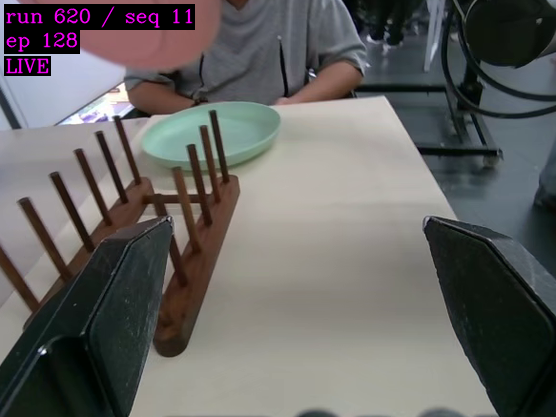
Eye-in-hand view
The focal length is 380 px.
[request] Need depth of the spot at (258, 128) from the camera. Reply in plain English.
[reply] 55.1 centimeters, roughly.
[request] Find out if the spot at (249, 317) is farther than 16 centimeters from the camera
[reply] Yes.
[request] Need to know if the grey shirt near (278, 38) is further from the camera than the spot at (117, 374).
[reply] Yes.
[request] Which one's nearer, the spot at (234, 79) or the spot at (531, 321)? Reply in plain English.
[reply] The spot at (531, 321).
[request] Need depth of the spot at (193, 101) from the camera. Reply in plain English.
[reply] The camera is 96.2 centimeters from the spot at (193, 101).
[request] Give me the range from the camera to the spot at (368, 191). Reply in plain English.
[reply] It's roughly 39.0 centimeters from the lens.
